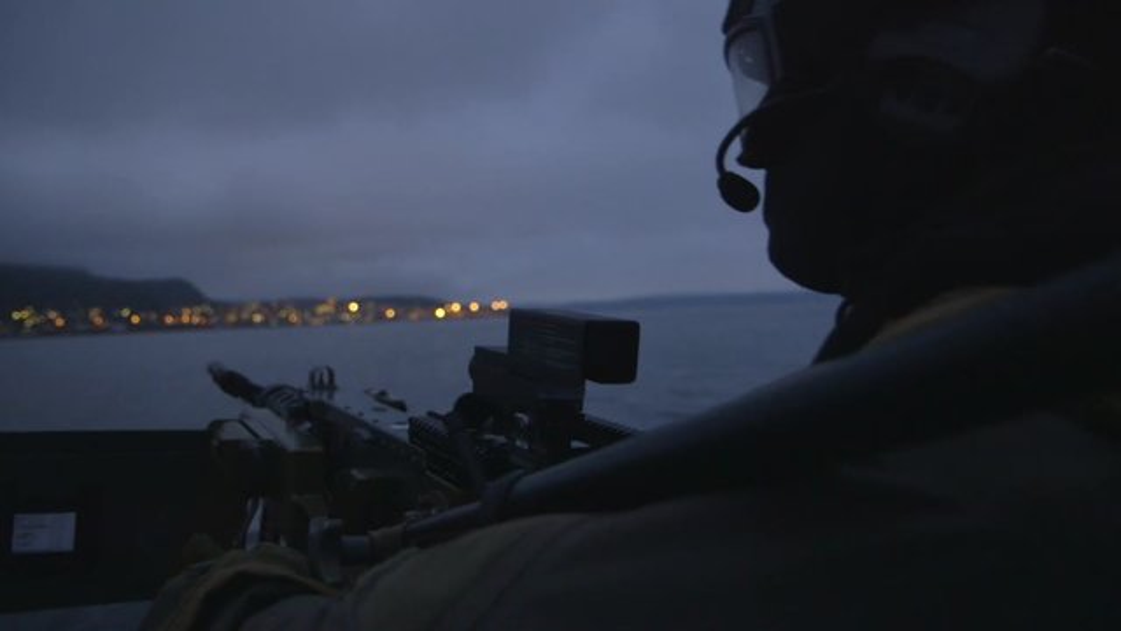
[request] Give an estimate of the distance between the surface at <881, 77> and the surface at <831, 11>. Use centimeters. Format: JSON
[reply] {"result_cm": 6.6}
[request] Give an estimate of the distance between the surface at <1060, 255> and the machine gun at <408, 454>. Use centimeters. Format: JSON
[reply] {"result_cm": 93.2}
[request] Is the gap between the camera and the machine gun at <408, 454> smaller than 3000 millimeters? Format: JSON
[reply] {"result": true}
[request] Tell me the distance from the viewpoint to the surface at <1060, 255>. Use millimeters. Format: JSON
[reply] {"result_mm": 766}
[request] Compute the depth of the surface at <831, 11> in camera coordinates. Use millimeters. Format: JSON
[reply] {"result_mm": 962}
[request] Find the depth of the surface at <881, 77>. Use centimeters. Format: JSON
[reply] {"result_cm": 93.1}
